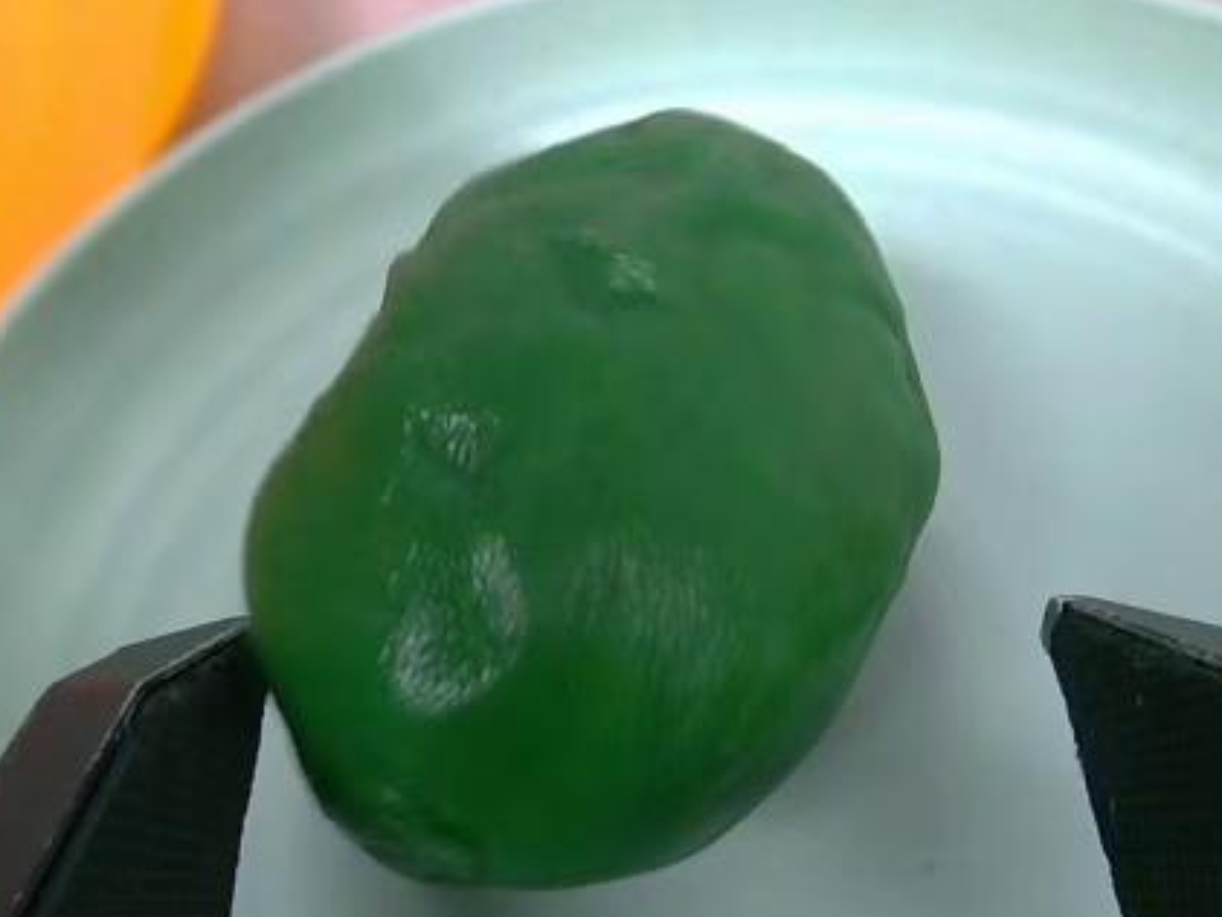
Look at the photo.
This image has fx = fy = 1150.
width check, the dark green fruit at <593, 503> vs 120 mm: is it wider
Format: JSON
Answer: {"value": false}
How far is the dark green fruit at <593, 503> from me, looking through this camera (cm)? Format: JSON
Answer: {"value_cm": 7.9}
